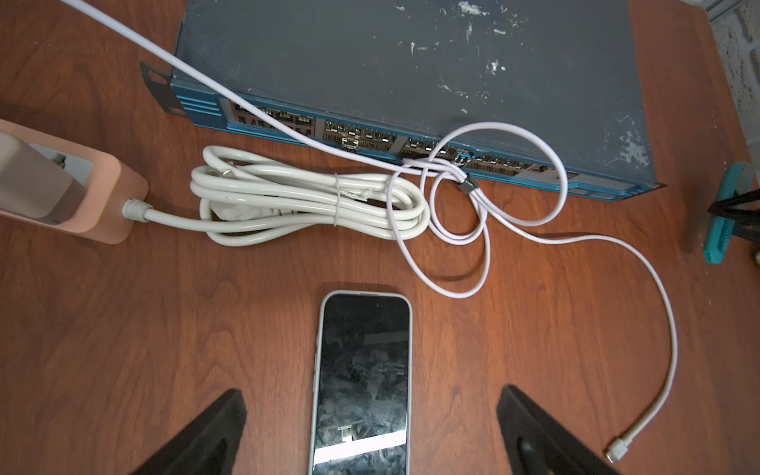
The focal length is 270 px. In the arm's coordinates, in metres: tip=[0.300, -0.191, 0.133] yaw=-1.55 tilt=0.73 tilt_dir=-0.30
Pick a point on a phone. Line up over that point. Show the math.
Phone: at (362, 361)
Where the gripper would land: (334, 349)
Offset right in the image ≈ 0.021 m
Offset up in the image ≈ -0.008 m
Image right, in the arm's axes = (cos(yaw), sin(yaw)) = (cos(-1.55), sin(-1.55)) = (0.021, -1.000)
Image up, in the arm's axes = (-sin(yaw), cos(yaw)) = (1.000, 0.021)
Move = offset right × image right + offset up × image up = 0.021 × (0.021, -1.000) + (-0.008) × (1.000, 0.021) = (-0.008, -0.021) m
Target = tip + move = (0.300, -0.191) + (-0.008, -0.021) = (0.292, -0.212) m
Length of the move = √((-0.008)² + (-0.021)²) = 0.022 m
Lined up before moving (within 0.02 m)? 0.022 ≥ 0.02, so no
